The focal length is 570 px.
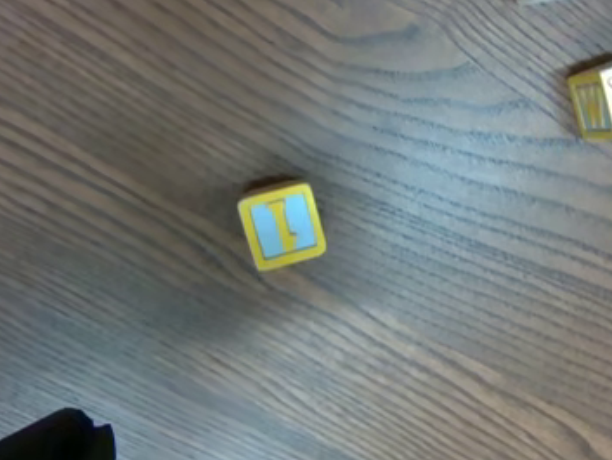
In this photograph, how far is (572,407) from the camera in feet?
0.92

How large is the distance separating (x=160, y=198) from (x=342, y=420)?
136 millimetres

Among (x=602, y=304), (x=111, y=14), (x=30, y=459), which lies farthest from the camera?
(x=602, y=304)

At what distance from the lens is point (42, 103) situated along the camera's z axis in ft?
0.81

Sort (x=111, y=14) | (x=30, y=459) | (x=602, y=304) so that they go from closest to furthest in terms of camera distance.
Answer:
(x=30, y=459)
(x=111, y=14)
(x=602, y=304)

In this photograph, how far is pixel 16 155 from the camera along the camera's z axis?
25.1 centimetres

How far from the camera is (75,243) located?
25.8cm

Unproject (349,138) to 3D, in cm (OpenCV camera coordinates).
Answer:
(2.0, -4.1, 25.4)

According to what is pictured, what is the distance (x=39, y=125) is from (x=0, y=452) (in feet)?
0.65

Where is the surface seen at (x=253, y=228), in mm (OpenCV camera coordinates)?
(-20, -1, 228)

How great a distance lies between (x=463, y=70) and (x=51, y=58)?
0.17 m

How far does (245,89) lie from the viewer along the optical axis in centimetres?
24.9

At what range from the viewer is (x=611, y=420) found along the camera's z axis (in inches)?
11.09

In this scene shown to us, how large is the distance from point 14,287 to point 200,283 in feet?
0.26

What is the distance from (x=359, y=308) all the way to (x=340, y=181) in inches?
2.39

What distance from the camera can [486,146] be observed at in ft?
0.84

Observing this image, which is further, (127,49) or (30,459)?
(127,49)

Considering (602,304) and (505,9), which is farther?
(602,304)

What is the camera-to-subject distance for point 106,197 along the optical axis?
10.03 inches

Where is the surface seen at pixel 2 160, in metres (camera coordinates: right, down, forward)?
(-0.125, -0.029, 0.251)

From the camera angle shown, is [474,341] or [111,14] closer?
[111,14]

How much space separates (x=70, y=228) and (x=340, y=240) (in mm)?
118

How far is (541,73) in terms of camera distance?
251mm
